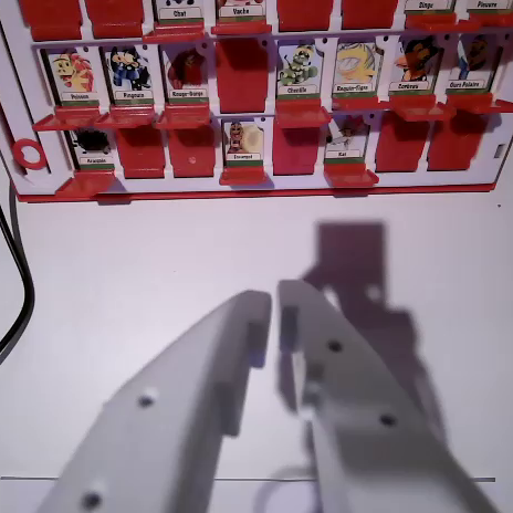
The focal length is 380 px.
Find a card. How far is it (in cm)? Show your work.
Location: (416, 66)
Edge pixels: (395, 61), (437, 71)
Apparent span = sqrt((437 - 395)**2 + (71 - 61)**2) = 43 px
Physical span ~ 2.4 cm
Depth = focal length * physical span / apparent span = 380 * 2.4 / 43 = 21.2 cm
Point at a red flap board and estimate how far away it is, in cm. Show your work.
Location: (242, 58)
Edge pixels: (217, 75), (268, 75)
Apparent span = 268 - 217 = 51 px
Physical span ~ 2.8 cm
Depth = focal length * physical span / apparent span = 380 * 2.8 / 51 = 20.9 cm
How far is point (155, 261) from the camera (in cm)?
24.7
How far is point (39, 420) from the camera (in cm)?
22.7
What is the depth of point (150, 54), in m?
0.204
